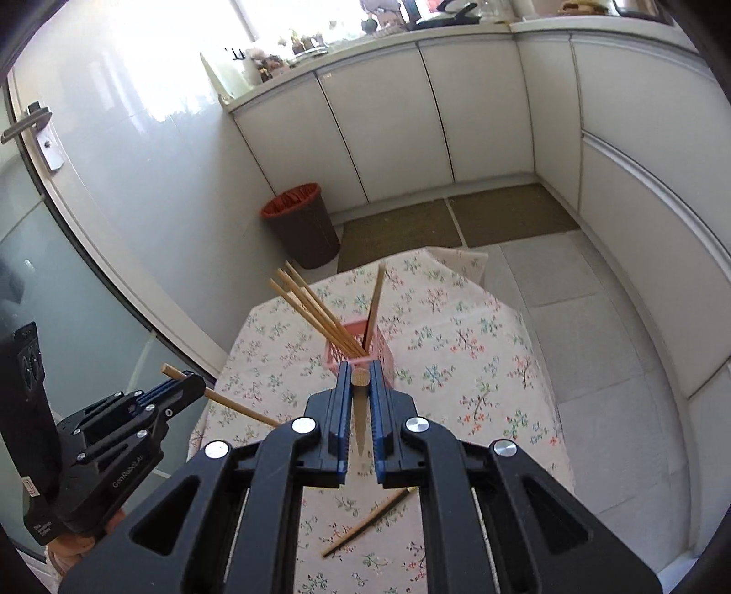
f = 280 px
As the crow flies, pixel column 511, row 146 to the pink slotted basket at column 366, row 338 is 111 cm.
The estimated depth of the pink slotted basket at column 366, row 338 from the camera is 40 cm.
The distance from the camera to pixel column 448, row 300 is 51 cm.
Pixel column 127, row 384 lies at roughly 37 cm from the camera.
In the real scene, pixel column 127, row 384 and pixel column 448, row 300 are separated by 62 cm, point to point.
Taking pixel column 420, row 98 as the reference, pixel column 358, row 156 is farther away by 21 cm.
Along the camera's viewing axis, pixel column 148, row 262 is 55 cm out.
